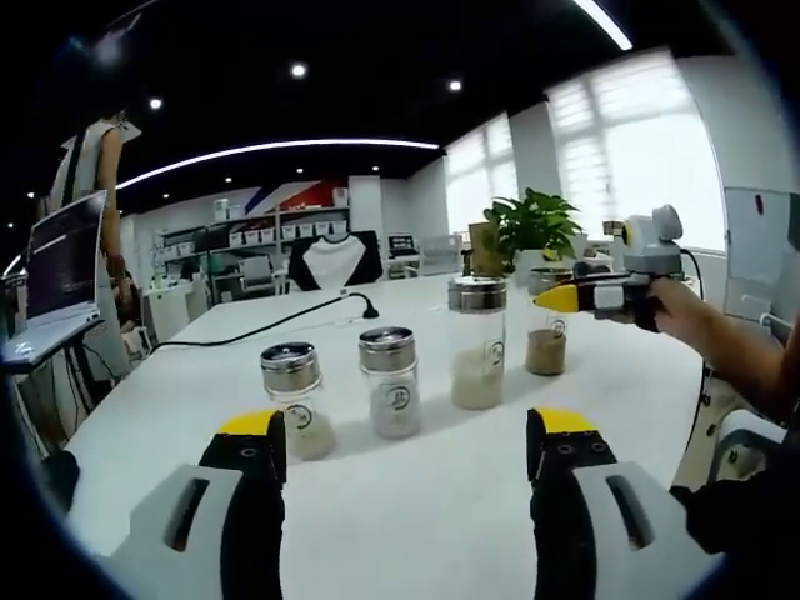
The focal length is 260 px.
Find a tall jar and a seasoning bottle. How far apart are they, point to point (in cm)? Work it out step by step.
Tall jar: pixel (476, 299), depth ≈ 21.7 cm
Seasoning bottle: pixel (388, 350), depth ≈ 19.0 cm
Offset across the image ≈ 8.2 cm
Depth offset = 21.7 − 19.0 = 2.7 cm
Distance = √(offset across the image² + depth offset²) = √(8.2² + 2.7²) = 8.6 cm
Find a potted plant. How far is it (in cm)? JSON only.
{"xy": [531, 230], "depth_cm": 85.1}
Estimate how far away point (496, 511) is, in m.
0.118
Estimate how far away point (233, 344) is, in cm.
44.8
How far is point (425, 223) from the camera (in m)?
5.201
